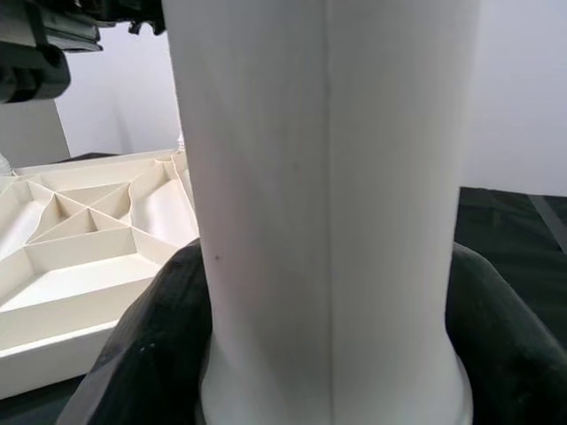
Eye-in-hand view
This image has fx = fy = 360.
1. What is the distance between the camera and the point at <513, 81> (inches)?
19.0
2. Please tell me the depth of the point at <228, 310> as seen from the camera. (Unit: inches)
2.3
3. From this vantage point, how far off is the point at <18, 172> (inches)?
22.2
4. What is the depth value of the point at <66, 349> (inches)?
9.0
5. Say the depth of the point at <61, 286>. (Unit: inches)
12.5
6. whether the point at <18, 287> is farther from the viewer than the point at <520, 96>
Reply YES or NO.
NO.
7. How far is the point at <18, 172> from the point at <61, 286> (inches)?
14.1
